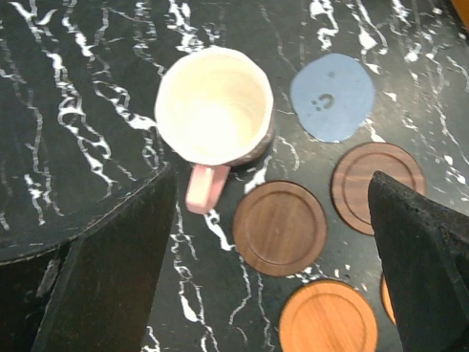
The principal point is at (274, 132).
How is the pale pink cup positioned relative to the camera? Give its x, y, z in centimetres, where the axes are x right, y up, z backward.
(-4.6, 2.7, -29.0)
